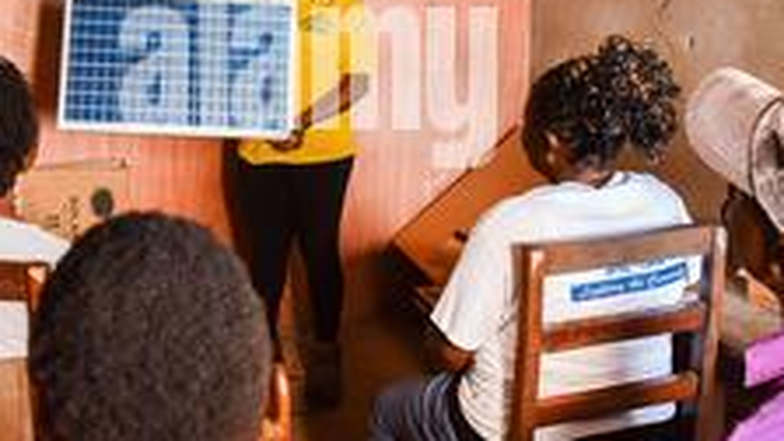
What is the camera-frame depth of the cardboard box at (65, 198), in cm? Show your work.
Edges: (15, 198), (129, 198)
True span across the view ≈ 39.3 cm
Apparent span = 129 - 15 = 114 px
Focal length ≈ 1050 px
Distance from the camera = focal length · true span / apparent span = 1050 · 39.3 / 114 = 362.0 cm
